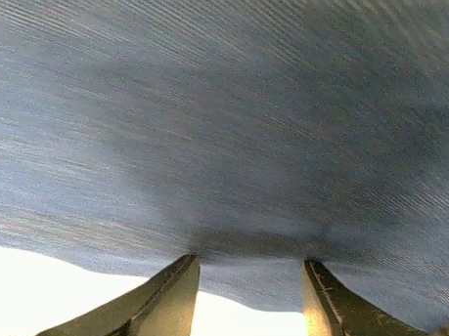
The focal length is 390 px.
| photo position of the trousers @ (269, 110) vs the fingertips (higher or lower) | higher |
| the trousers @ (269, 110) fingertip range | 0.076 m |
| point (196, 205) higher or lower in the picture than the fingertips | higher |
